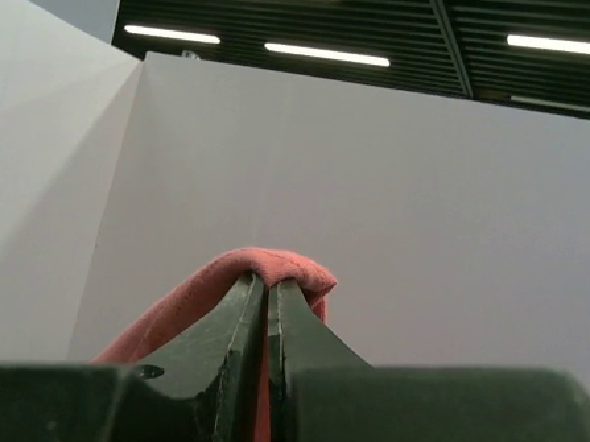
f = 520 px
Looking at this photo, what's the depth of the point at [296, 185]? (Unit: inches) Digits only.

39.8

Estimate the distance from the camera to the point at [357, 62]. (Unit: inches) Digits only.

163.4

Depth of the point at [229, 81] from the viewer? (Unit: inches) Digits only.

42.9

Please report the distance between the lens and the point at [317, 165]. (Unit: inches) Digits only.

39.2

